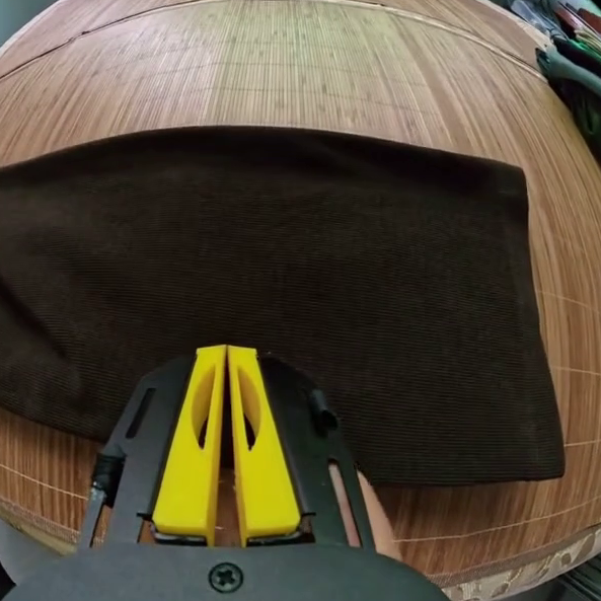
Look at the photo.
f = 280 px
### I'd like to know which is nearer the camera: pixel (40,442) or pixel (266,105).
Pixel (40,442)

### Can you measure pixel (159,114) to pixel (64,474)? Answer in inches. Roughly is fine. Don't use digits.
Sixteen inches

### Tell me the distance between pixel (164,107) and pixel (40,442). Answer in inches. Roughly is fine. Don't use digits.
Fifteen inches

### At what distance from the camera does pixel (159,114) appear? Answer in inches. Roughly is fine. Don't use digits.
Eleven inches

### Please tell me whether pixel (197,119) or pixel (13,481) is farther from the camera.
Pixel (197,119)

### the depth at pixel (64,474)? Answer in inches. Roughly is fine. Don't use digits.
Six inches

